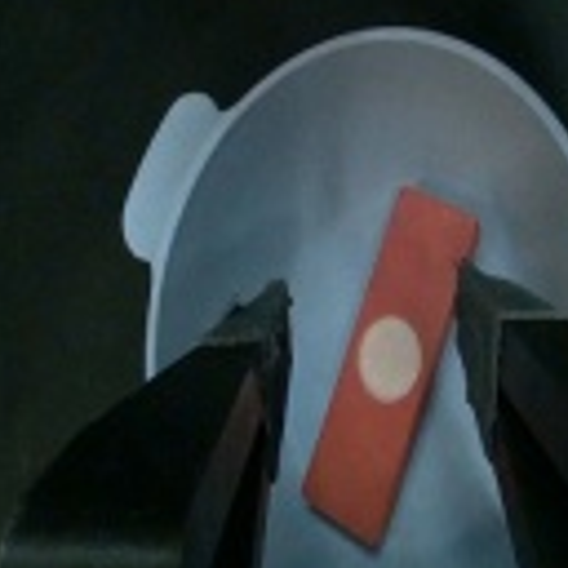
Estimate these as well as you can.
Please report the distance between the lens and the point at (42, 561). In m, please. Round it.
Looks like 0.07 m.

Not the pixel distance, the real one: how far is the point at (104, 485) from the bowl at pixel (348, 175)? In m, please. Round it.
roughly 0.15 m

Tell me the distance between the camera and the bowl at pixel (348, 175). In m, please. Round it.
Depth: 0.22 m.

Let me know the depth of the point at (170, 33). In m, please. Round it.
0.28 m from the camera.

